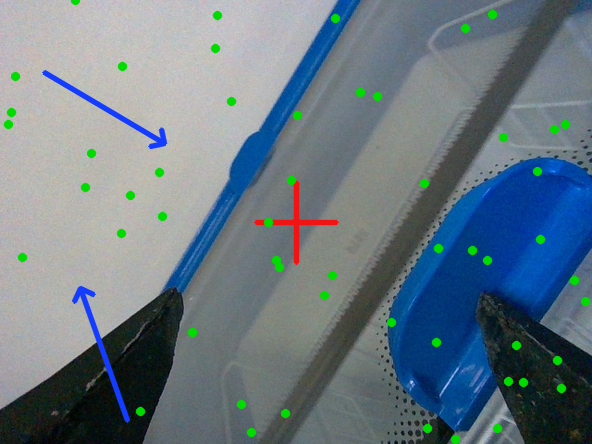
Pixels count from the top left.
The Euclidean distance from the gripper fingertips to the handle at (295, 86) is 15.1 in.
